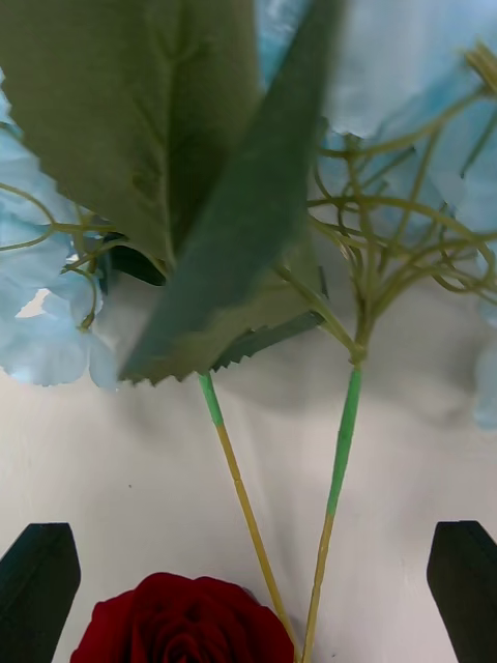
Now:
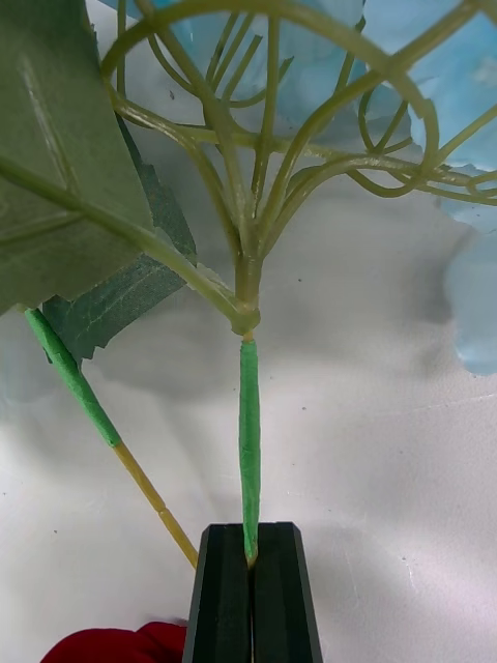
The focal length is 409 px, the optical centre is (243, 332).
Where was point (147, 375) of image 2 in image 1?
[241, 383]
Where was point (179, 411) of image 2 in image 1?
[260, 415]
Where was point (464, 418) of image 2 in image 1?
[472, 462]
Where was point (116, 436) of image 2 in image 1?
[221, 418]
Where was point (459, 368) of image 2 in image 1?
[475, 426]
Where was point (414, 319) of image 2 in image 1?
[449, 385]
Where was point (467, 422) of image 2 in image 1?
[474, 465]
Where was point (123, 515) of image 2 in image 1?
[194, 486]
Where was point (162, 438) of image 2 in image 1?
[241, 432]
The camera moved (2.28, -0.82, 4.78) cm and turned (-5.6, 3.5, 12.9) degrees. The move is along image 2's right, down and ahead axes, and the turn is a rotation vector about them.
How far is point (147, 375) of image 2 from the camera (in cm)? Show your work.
Same point in image 1: (241, 383)
Lens distortion: small
Corrected for the turn = (241, 383) rotated by (5.6, -3.5, -12.9) degrees = (223, 345)
Shift in x = 223 - 147 = 76 px
Pixels from centre = 223 - 243 = -20 px
Depth = (focal length × move right - pixels from centre × move ahead) / shift = (409 × 2.28 - (-20) × 4.78) / 76 = (932.52 - (-95.6)) / 76 = 1028.12 / 76 = 13.5 cm
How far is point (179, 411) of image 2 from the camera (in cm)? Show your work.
Same point in image 1: (260, 415)
Lens distortion: small
Corrected for the turn = (260, 415) rotated by (5.6, -3.5, -12.9) degrees = (248, 371)
Shift in x = 248 - 179 = 69 px
Pixels from centre = 248 - 243 = 5 px
Depth = (focal length × move right - pixels from centre × move ahead) / shift = (409 × 2.28 - 5 × 4.78) / 69 = (932.52 - 23.9) / 69 = 908.62 / 69 = 13.2 cm
